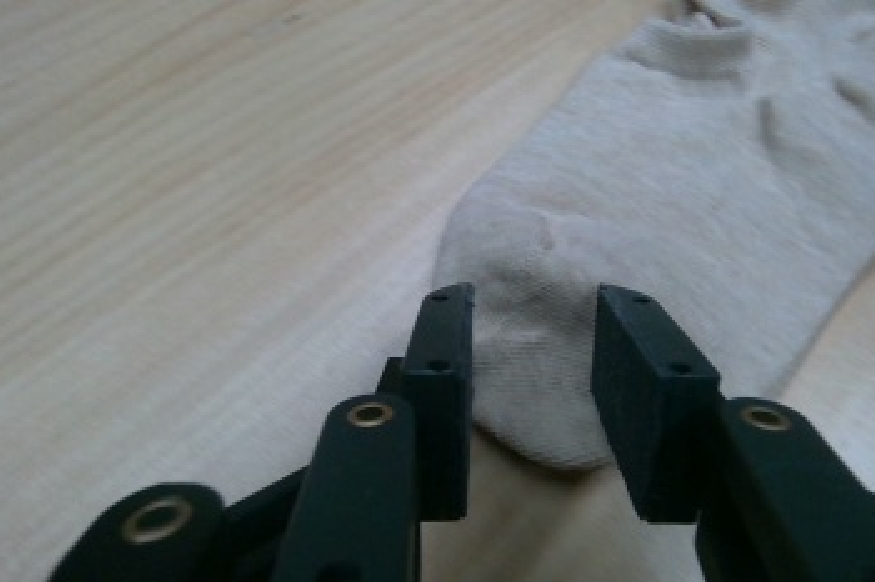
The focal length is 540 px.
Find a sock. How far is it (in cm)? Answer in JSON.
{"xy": [708, 181], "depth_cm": 13.6}
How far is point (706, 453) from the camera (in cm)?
7.1
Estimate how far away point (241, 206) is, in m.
0.13
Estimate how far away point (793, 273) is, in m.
0.13
